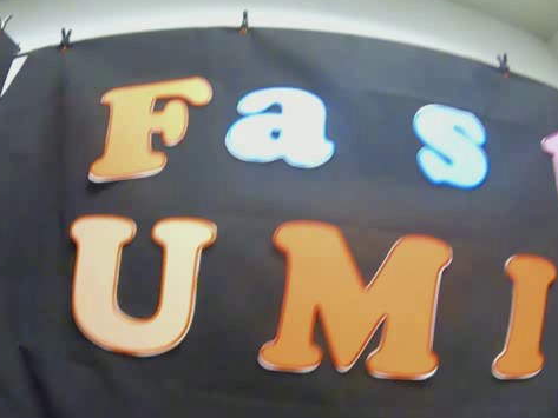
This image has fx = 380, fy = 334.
Need depth of the point at (x=406, y=218) from the camera. Give it in centimetres.
I'd say 66.9 cm.
Can you tell if the point at (x=470, y=379) is more than 130 cm away from the camera?
No.
What's the distance to the point at (x=400, y=135) from the camera position? Give it in centimetres.
72.6 cm, roughly.
Calculate the distance from the point at (x=323, y=27) to the point at (x=400, y=135). Give it in centimetres.
approx 41.7 cm
